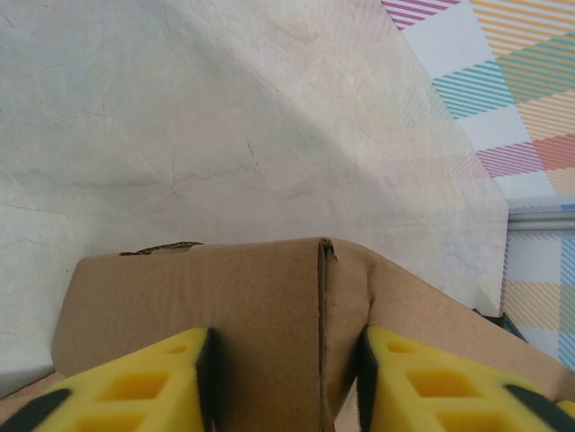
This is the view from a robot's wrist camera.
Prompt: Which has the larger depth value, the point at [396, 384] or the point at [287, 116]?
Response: The point at [287, 116].

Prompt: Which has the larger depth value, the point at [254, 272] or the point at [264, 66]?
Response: The point at [264, 66].

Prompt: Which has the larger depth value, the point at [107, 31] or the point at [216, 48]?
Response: The point at [216, 48].

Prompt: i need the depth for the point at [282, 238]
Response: Approximately 27.3 cm.

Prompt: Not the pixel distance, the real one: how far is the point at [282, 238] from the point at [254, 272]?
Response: Approximately 18.4 cm.

